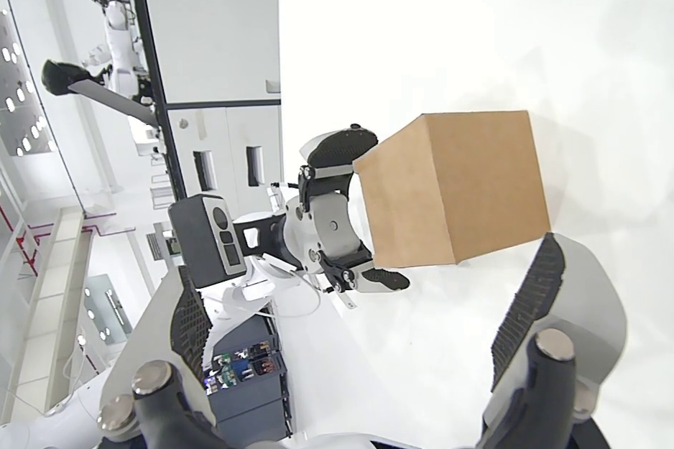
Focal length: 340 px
(1) What's the minimum gripper opening that fits around the cardboard (inches)? Number only.
Solution: 3.1
(2) Length of the cardboard (longest side) (inches)? Number only.
Solution: 4.5
(3) How far is the cardboard from where the picture was taken (inches)? Number only.
Solution: 7.1
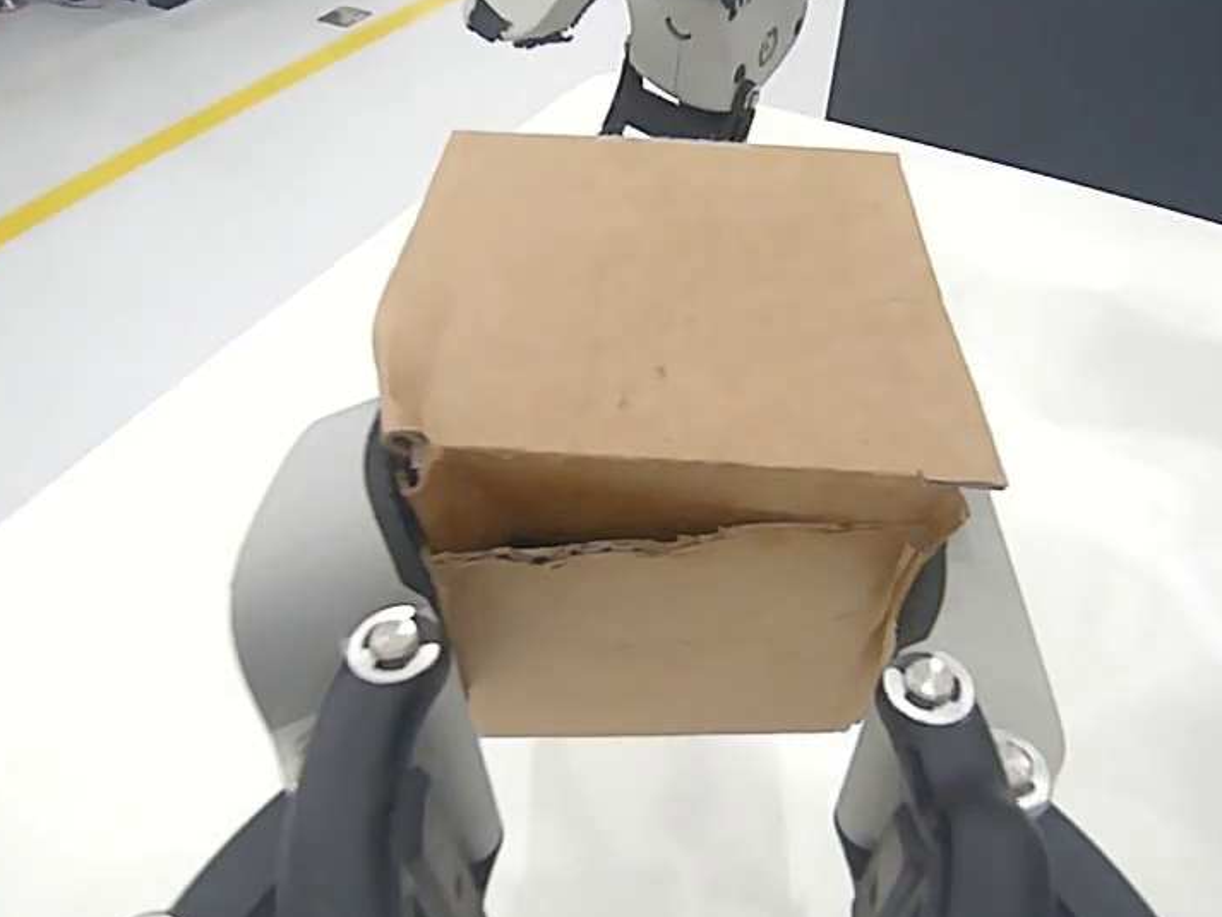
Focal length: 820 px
(4) How far is the cardboard near (679, 407) from where the picture was taken (inches)? Number only.
Solution: 4.0
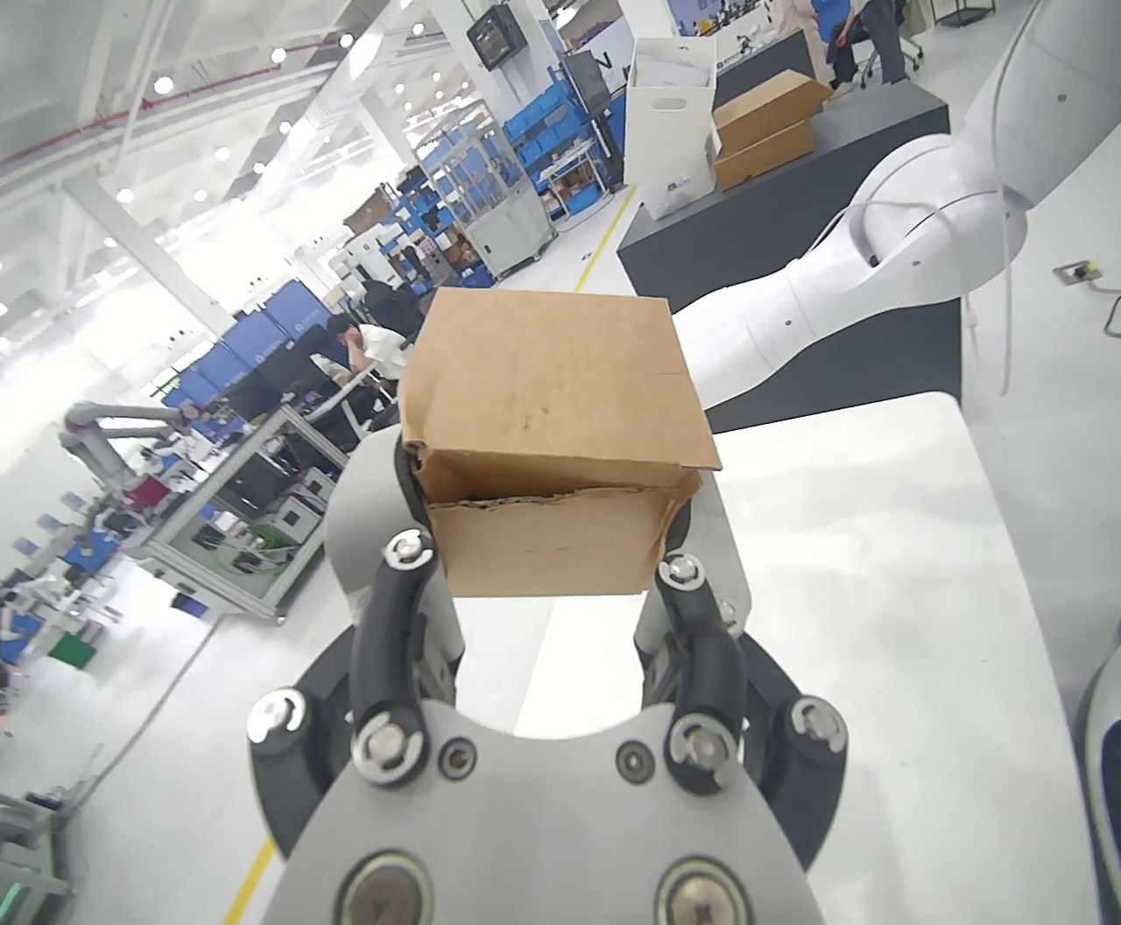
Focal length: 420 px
(5) How far is the brown carton near (792, 143) from where the picture was taken (inches)? Number only.
Solution: 35.0
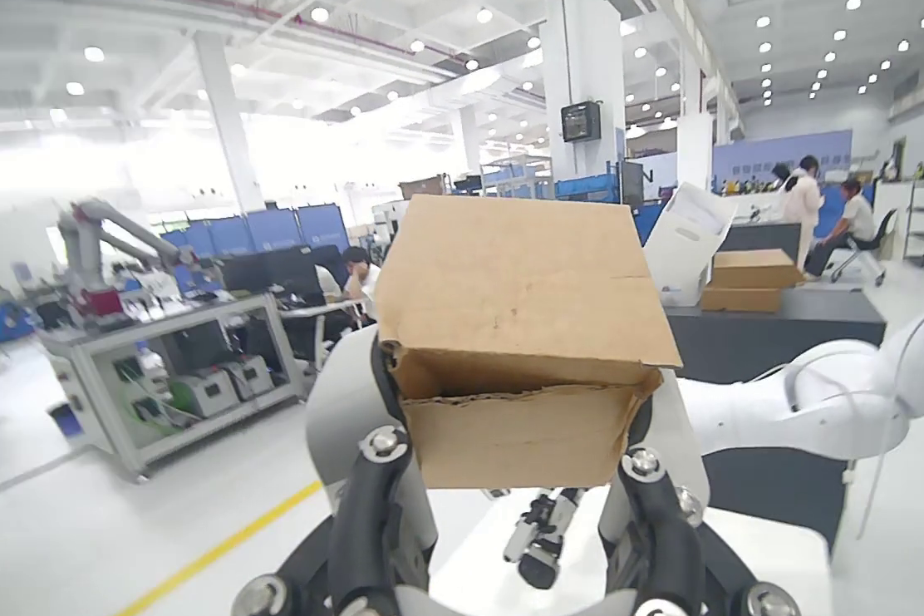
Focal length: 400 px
(6) How far is the cardboard near (526, 337) from where the picture was taken (inches)? Number only.
Solution: 4.0
